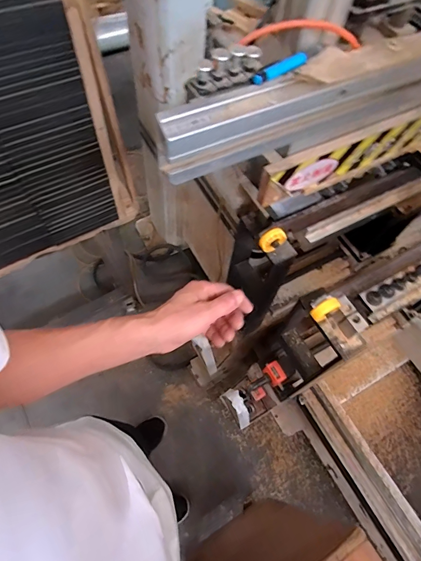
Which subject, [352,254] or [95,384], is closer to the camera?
[352,254]

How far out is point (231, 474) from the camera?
133.7cm

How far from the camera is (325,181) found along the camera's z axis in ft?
2.10

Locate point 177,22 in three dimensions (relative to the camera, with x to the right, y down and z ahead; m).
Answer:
(-0.080, -0.631, 0.867)

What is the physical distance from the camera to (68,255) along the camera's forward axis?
174.7cm

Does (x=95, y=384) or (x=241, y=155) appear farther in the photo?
(x=95, y=384)

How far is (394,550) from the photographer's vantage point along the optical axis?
1.08 m

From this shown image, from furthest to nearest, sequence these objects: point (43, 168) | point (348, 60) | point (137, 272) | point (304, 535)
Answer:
point (137, 272)
point (43, 168)
point (304, 535)
point (348, 60)

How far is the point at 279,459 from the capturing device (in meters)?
1.41

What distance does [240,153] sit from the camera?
0.46m

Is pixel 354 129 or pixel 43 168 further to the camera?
pixel 43 168

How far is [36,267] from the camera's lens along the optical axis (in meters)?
1.71

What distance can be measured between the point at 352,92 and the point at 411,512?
1.25 m

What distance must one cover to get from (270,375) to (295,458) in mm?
728

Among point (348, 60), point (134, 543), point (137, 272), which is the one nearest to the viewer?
point (134, 543)

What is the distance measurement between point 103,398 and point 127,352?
1.18 m

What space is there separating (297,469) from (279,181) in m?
1.26

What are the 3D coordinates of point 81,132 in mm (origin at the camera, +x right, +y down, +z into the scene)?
(-273, -312, 746)

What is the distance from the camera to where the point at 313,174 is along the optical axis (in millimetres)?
600

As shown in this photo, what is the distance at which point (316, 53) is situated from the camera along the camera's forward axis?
1.505 feet

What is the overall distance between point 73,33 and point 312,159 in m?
0.44

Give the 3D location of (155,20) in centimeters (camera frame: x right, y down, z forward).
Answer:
(-13.7, -64.7, 88.3)

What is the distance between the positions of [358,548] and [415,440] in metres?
1.20
